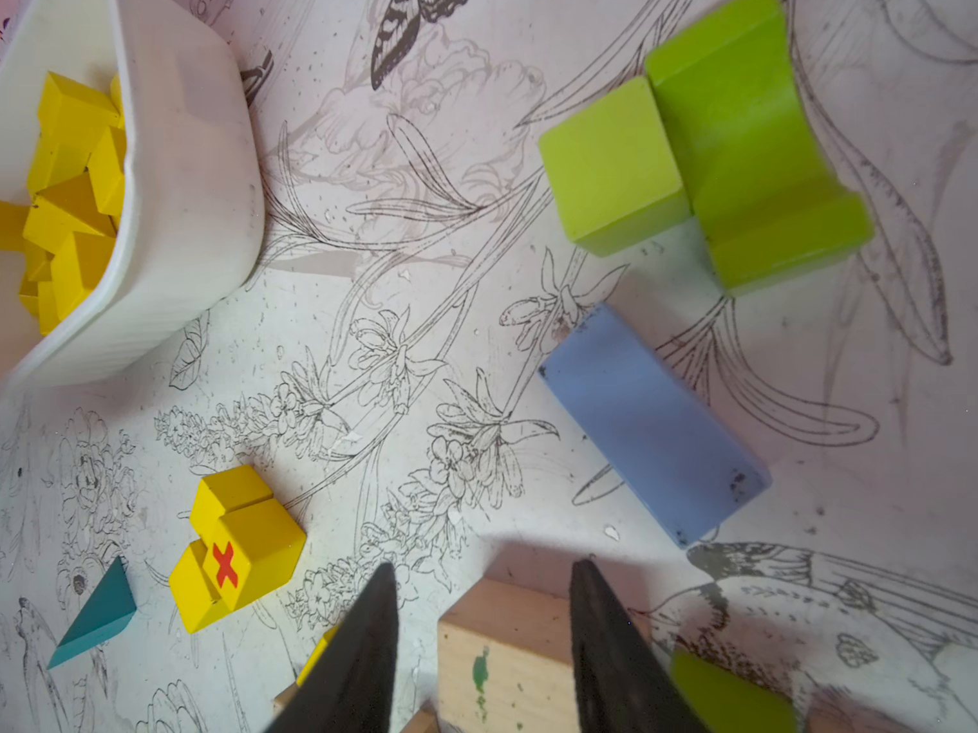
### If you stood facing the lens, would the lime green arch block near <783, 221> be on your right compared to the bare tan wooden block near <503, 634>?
No.

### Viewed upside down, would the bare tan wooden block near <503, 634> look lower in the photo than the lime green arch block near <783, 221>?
No.

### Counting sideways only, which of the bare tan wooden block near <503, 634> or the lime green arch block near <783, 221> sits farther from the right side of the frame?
The bare tan wooden block.

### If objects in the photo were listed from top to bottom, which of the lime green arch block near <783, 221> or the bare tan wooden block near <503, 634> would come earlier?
The lime green arch block.

